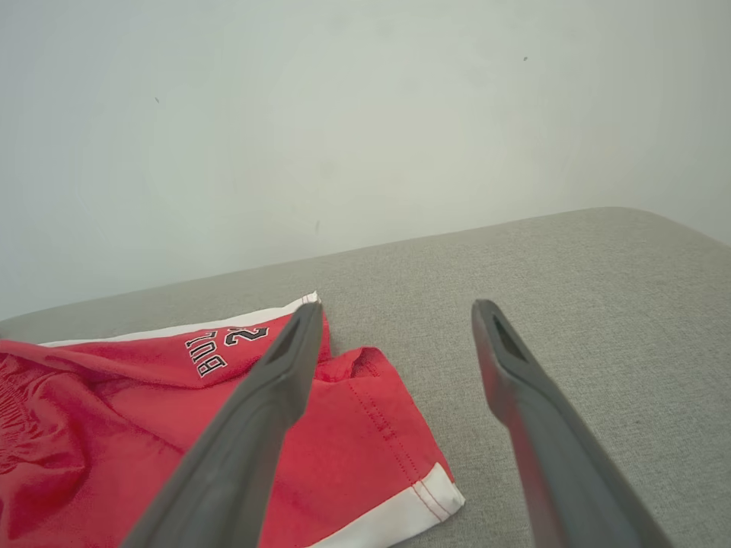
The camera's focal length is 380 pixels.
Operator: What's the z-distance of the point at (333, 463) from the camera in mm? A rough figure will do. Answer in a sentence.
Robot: The photo places the point at (333, 463) at a depth of 196 mm.
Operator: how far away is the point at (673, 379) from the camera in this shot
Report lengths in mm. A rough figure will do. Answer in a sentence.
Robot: The z-distance from the camera to the point at (673, 379) is 210 mm.
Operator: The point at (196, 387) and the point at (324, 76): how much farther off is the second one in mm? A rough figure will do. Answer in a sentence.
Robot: The point at (324, 76) is farther from the camera than the point at (196, 387) by 329 mm.
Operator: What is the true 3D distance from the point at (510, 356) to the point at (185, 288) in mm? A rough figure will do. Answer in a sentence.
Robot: Taking depth into account, the point at (510, 356) and the point at (185, 288) are 503 mm apart.
